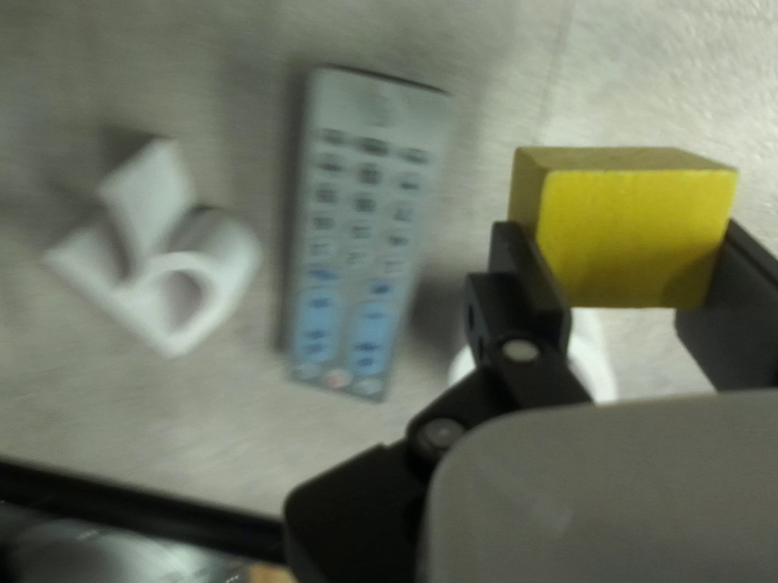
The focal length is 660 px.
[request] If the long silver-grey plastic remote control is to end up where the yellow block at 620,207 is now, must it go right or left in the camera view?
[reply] right
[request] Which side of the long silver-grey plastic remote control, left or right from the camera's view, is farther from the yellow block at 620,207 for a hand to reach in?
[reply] left
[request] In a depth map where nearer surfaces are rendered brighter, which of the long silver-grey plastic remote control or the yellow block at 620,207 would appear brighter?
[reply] the yellow block
